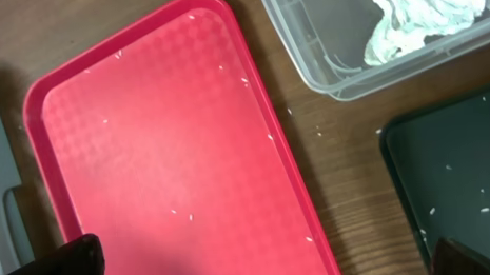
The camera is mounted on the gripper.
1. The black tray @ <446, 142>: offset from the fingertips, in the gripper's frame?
0.167 metres right; 0.075 metres down; 0.214 metres forward
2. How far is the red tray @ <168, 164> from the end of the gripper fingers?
0.315 metres
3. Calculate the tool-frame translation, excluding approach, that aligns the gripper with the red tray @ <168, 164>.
0.114 metres left; 0.130 metres down
